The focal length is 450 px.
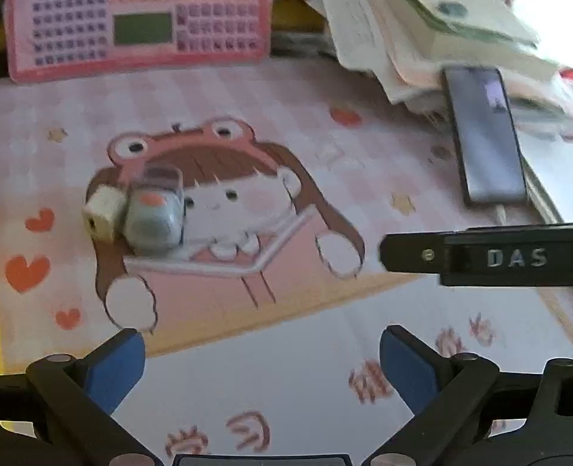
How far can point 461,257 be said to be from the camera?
0.533 ft

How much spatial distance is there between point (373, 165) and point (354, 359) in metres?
0.22

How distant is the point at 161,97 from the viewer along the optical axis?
44.2cm

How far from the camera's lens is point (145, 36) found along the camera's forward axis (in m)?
0.46

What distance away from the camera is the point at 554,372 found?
8.2 cm

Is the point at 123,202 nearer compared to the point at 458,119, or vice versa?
the point at 123,202

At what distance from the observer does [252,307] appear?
0.979 feet

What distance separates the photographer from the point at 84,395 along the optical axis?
0.08m

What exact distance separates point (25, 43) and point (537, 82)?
610 millimetres

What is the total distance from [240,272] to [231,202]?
0.229 ft

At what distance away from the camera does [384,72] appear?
45.0cm

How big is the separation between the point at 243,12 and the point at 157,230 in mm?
338

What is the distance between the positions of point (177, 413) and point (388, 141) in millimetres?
357

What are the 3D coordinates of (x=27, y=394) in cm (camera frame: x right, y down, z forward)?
(-5.6, 3.6, 8.1)

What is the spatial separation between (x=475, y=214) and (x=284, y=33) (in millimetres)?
346

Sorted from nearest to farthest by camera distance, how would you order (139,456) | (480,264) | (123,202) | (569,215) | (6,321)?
(139,456) < (480,264) < (6,321) < (123,202) < (569,215)

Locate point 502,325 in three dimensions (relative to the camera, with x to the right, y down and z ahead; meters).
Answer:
(0.178, 0.077, 0.332)

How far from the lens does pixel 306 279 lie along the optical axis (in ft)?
1.06

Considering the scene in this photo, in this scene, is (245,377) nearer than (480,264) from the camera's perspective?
No

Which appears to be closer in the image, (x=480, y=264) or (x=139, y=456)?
(x=139, y=456)

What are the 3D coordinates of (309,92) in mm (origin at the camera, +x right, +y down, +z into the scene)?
(28, -165, 508)

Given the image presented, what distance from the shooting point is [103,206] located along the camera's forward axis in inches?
11.58

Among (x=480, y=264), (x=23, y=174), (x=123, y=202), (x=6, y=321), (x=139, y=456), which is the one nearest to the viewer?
(x=139, y=456)
